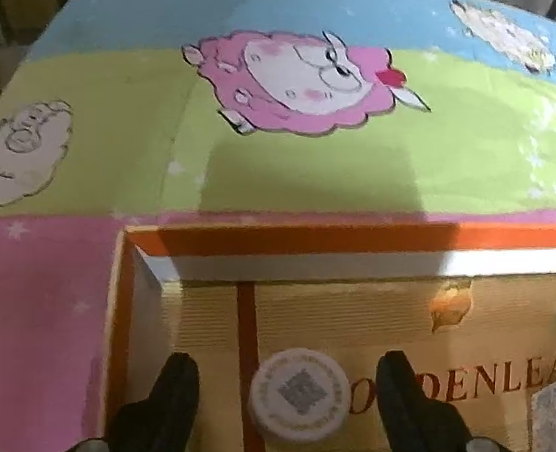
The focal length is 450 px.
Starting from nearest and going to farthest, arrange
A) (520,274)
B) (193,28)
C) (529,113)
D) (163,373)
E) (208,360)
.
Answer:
(163,373) → (208,360) → (520,274) → (529,113) → (193,28)

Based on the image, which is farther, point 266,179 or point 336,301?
point 266,179

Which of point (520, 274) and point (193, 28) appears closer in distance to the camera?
point (520, 274)

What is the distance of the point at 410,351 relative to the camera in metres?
0.144

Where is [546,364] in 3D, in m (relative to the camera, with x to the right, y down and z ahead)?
(0.101, 0.051, 0.142)

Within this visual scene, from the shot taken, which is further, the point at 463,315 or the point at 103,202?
the point at 103,202

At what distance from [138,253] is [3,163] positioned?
10.9cm

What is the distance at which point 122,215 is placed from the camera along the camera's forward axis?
6.78 inches

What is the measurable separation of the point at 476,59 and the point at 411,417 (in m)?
0.265

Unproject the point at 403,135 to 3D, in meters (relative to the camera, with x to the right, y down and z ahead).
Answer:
(0.062, -0.045, 0.215)

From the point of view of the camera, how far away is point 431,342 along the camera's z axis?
5.75 inches

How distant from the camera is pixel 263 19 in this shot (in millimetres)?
278

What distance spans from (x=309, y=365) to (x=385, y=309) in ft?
0.131

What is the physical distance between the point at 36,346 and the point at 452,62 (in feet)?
0.910

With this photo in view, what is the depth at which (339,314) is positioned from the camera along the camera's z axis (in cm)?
15.0

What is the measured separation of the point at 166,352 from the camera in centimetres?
13.7

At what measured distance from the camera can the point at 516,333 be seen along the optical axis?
14.9 centimetres

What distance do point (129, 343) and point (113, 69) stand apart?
17.6cm

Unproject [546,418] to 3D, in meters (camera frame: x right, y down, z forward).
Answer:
(0.087, 0.062, 0.118)

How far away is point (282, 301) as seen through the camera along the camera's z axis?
0.151 metres

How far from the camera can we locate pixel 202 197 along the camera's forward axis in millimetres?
181

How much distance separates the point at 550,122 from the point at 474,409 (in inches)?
7.70

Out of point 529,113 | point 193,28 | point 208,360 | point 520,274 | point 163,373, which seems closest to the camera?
point 163,373
